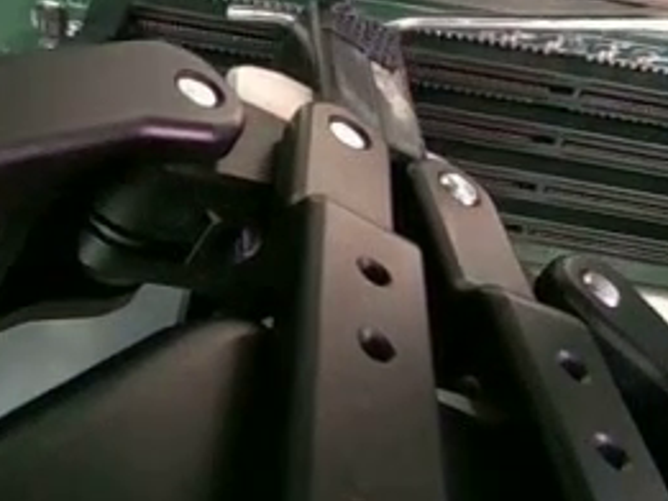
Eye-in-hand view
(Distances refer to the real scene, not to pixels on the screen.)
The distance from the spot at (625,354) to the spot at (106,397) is 6 cm.
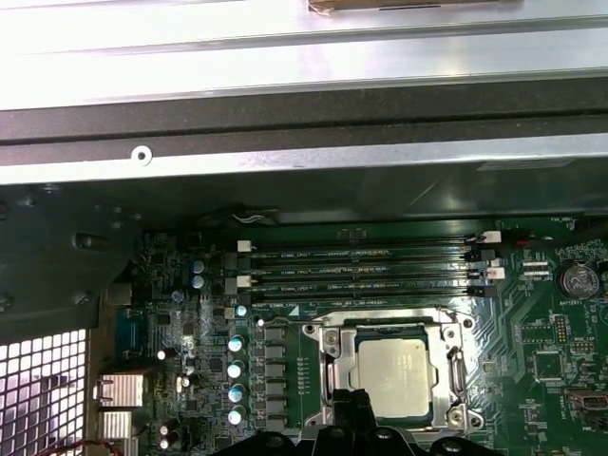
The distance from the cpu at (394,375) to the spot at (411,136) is 17 cm.
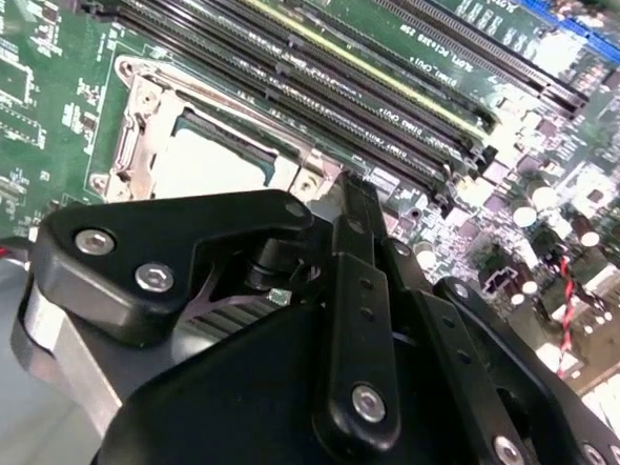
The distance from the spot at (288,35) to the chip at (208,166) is 6 cm.
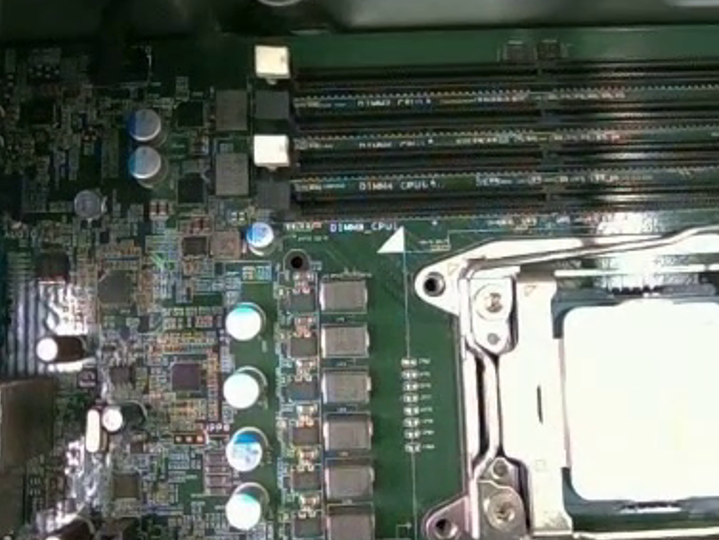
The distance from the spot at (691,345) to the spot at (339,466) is 8 cm.
